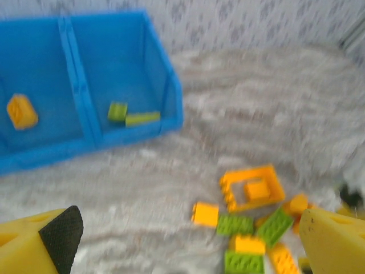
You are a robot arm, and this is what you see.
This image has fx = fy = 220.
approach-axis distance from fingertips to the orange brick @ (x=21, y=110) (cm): 28.9
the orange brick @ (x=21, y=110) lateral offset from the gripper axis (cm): 28.4 to the left
